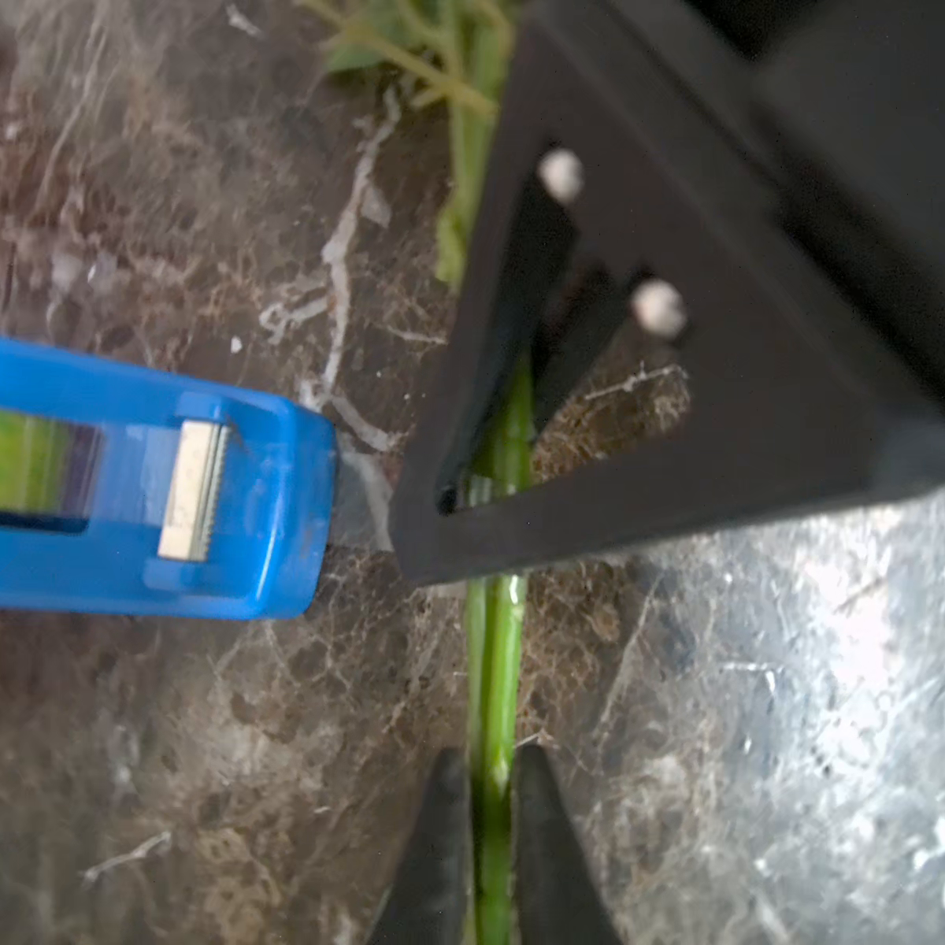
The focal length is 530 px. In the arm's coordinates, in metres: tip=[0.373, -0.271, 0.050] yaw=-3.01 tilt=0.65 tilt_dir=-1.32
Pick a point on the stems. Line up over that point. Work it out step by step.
Stems: at (494, 656)
Spot straight below the gripper: (492, 770)
Offset right in the image ≈ 0.001 m
Offset up in the image ≈ 0.020 m
Image right, in the arm's axes = (cos(yaw), sin(yaw)) = (cos(-3.01), sin(-3.01)) = (-0.991, -0.131)
Image up, in the arm's axes = (-sin(yaw), cos(yaw)) = (0.131, -0.991)
Move = offset right × image right + offset up × image up = 0.001 × (-0.991, -0.131) + 0.020 × (0.131, -0.991) = (0.002, -0.020) m
Target = tip + move = (0.373, -0.271) + (0.002, -0.020) = (0.375, -0.291) m
Length of the move = √(0.002² + (-0.020)²) = 0.02010 m
Lined up before the move (within 0.02 m)? 0.02010 ≥ 0.02, so no
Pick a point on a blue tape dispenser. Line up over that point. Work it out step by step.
Blue tape dispenser: at (71, 465)
Spot straight below the gripper: (492, 770)
Offset right in the image ≈ -0.091 m
Offset up in the image ≈ 0.053 m
Image right, in the arm's axes = (cos(yaw), sin(yaw)) = (cos(-3.01), sin(-3.01)) = (-0.991, -0.131)
Image up, in the arm's axes = (-sin(yaw), cos(yaw)) = (0.131, -0.991)
Move = offset right × image right + offset up × image up = -0.091 × (-0.991, -0.131) + 0.053 × (0.131, -0.991) = (0.097, -0.041) m
Target = tip + move = (0.373, -0.271) + (0.097, -0.041) = (0.470, -0.312) m
Length of the move = √(0.097² + (-0.041)²) = 0.105 m
Lined up before the move (within 0.02 m)? 0.105 ≥ 0.02, so no
